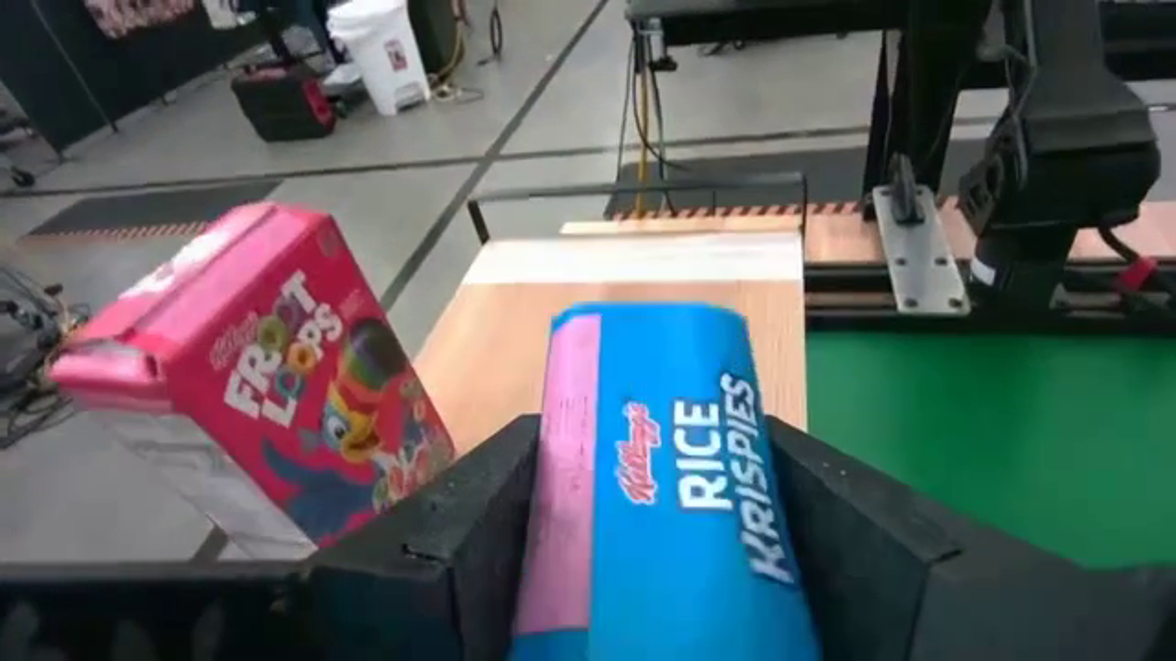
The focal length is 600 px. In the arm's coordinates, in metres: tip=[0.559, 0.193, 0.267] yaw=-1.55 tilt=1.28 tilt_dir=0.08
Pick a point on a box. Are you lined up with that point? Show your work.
Box: at (239, 366)
Where the gripper would land if it went straight down: (648, 440)
Error right in the image ~ -0.106 m
Error up in the image ~ 0.044 m
Image right, in the arm's axes = (cos(yaw), sin(yaw)) = (cos(-1.55), sin(-1.55)) = (0.021, -1.000)
Image up, in the arm's axes = (-sin(yaw), cos(yaw)) = (1.000, 0.021)
Move = error right * image right + error up * image up = -0.106 * (0.021, -1.000) + 0.044 * (1.000, 0.021) = (0.042, 0.107) m
Goal = tip + move = (0.559, 0.193) + (0.042, 0.107) = (0.601, 0.300) m
Length of the move = sqrt(0.042**2 + 0.107**2) = 0.115 m
Lined up (within 0.02 m)? 0.115 >= 0.02, so no
